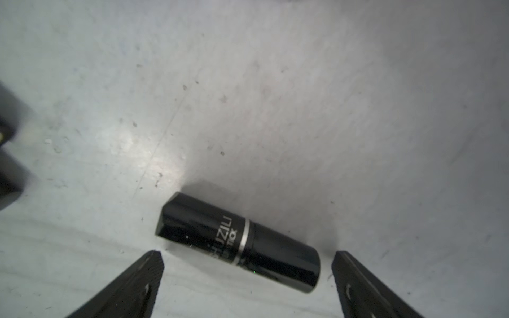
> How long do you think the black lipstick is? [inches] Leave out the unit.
3.2
